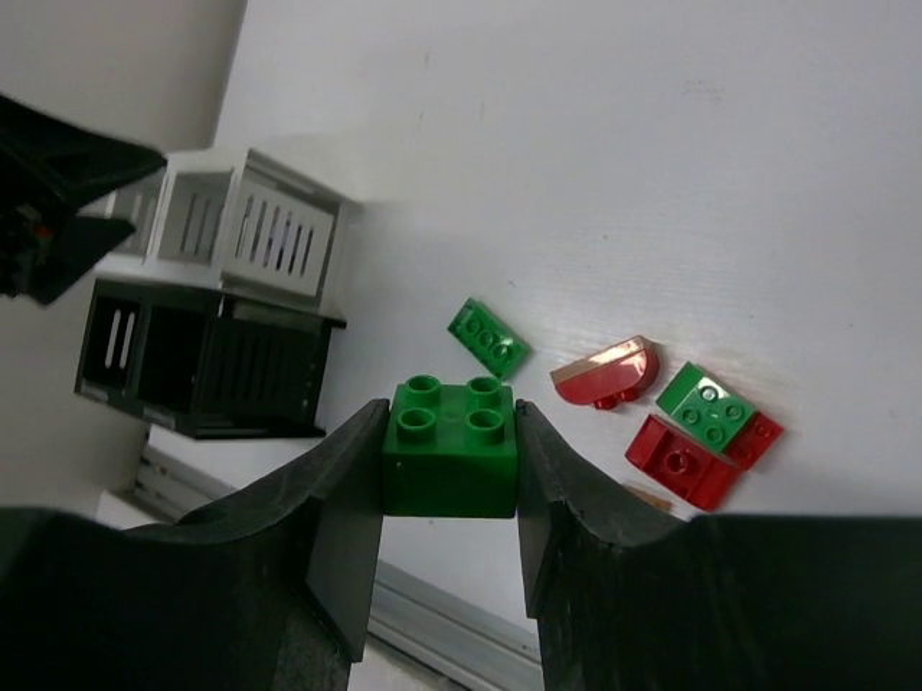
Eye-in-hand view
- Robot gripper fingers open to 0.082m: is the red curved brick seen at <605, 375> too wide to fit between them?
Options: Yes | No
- No
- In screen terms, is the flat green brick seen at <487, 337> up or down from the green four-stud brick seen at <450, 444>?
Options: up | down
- up
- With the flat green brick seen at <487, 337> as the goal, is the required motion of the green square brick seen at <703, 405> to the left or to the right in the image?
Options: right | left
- left
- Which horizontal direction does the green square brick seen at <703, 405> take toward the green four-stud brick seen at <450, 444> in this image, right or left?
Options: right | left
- left
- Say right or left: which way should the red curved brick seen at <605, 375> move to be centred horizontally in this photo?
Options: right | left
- left
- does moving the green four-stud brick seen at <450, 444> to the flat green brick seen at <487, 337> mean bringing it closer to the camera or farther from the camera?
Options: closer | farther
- farther
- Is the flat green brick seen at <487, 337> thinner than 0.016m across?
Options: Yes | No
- No
